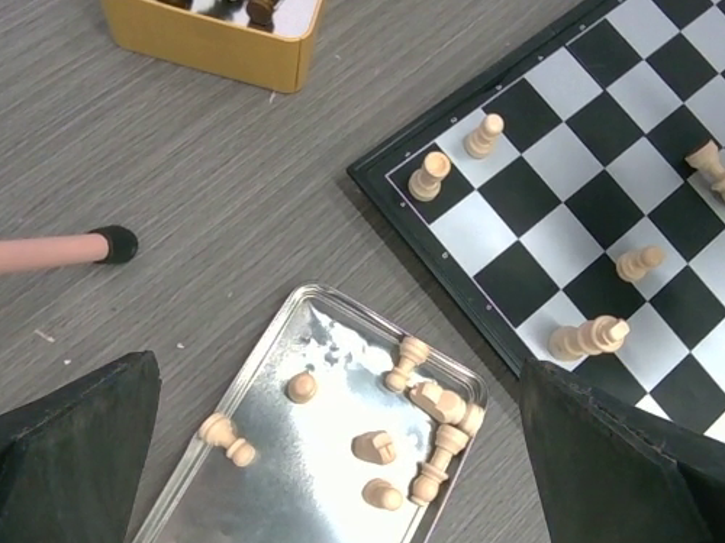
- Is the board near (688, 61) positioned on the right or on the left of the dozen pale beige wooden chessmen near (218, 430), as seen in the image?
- Right
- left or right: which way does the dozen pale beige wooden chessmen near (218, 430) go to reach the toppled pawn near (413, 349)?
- Right
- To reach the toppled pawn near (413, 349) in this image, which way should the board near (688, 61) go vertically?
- Down
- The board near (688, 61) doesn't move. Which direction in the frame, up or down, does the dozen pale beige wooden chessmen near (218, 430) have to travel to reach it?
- Up
